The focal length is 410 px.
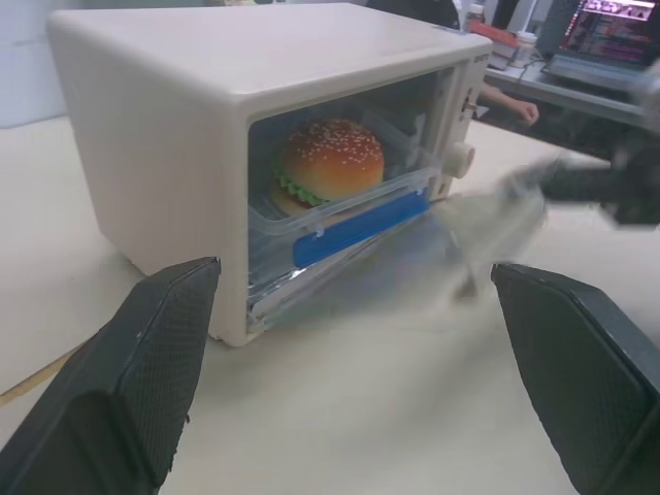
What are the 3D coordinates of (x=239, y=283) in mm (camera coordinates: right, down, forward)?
(-48, 18, 215)

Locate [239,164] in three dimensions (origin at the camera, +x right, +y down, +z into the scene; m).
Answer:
(-0.038, -0.036, 0.172)

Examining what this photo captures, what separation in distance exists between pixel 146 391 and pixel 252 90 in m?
0.132

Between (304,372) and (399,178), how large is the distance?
15.2cm

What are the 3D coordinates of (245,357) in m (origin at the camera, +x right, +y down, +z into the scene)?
(-0.055, 0.070, 0.263)

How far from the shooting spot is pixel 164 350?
6.8 centimetres

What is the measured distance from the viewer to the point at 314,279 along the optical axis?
276mm

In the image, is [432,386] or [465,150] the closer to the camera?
[432,386]

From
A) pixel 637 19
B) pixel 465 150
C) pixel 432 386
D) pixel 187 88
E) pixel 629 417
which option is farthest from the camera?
pixel 637 19

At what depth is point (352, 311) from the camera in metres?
0.307

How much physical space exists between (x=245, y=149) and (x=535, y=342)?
134mm

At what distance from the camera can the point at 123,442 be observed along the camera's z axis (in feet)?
0.195

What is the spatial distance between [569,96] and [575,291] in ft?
3.944

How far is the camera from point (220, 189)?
17.8 centimetres

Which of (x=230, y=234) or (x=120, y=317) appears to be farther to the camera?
(x=230, y=234)

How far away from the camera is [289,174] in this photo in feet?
0.965

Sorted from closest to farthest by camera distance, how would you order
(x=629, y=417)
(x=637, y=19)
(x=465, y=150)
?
(x=629, y=417) < (x=465, y=150) < (x=637, y=19)

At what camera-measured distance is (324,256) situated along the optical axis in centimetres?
26.3

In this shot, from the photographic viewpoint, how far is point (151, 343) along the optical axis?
64mm

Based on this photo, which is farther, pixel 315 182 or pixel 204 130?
pixel 315 182

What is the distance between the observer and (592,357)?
0.216ft

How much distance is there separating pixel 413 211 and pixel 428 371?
11.7cm

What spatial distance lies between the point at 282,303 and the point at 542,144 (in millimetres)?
526
